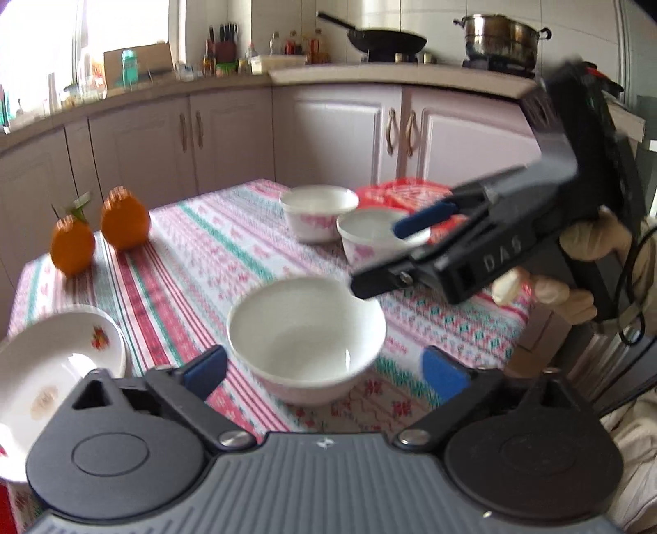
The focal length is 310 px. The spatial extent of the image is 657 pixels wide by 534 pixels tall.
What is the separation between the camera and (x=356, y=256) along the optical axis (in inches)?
13.04

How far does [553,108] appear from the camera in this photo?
4.01 inches

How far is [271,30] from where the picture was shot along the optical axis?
1.14m

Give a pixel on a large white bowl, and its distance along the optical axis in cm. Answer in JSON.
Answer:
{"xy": [306, 339], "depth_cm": 24.6}

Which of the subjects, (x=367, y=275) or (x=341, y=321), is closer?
(x=367, y=275)

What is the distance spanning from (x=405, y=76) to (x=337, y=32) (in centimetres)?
94.9

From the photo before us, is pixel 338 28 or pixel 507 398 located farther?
pixel 338 28

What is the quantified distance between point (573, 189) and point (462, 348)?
0.590 feet

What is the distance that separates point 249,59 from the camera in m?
1.07

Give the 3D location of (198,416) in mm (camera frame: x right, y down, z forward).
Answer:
(-32, 35, 66)

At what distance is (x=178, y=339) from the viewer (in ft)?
0.85

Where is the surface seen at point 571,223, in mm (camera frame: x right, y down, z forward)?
(134, -29, 125)

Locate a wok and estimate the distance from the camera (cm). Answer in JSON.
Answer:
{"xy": [387, 42], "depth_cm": 83.8}

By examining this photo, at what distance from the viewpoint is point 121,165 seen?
32.35 inches

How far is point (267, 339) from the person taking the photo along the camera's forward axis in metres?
0.23

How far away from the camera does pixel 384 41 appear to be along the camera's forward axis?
0.83m

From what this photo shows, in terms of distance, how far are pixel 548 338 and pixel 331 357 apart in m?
0.84

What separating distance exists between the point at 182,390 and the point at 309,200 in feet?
1.31
